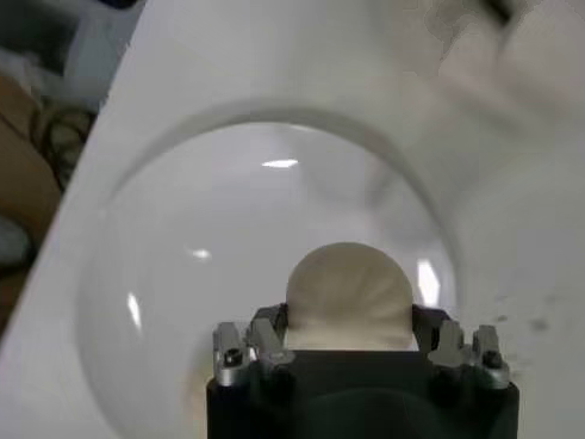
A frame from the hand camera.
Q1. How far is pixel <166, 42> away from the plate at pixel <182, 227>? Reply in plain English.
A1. Roughly 15.1 centimeters in a straight line.

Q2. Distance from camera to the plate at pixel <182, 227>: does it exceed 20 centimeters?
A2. Yes.

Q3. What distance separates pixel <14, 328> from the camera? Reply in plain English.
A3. It's 35.2 centimeters away.

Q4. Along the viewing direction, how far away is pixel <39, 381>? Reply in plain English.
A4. The camera is 35.5 centimeters from pixel <39, 381>.

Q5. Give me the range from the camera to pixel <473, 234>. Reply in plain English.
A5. About 35.0 centimeters.

